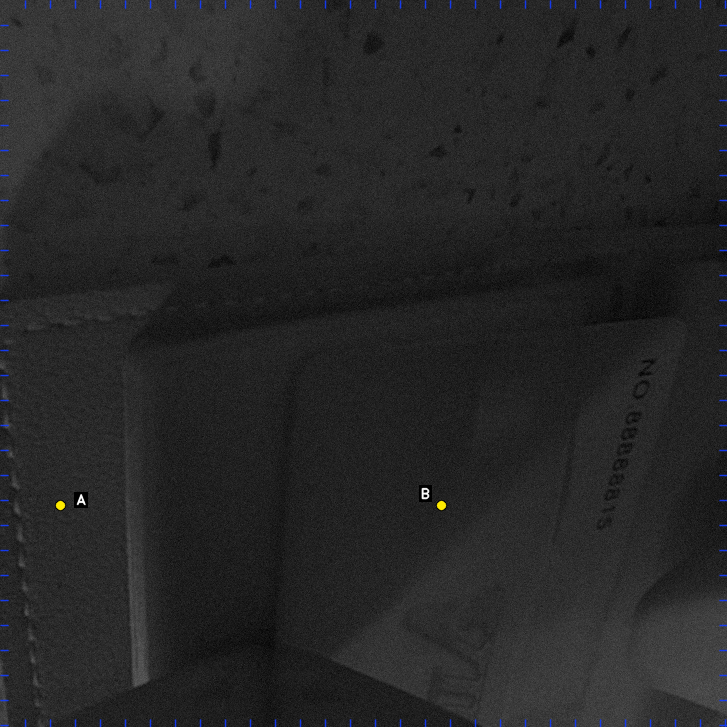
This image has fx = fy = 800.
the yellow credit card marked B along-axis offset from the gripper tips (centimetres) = 1.2
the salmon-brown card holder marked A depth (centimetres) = 7.9
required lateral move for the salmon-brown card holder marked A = left
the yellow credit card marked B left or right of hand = right
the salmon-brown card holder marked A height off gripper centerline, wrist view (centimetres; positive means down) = -2.8
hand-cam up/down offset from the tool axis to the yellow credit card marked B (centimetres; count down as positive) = -1.9
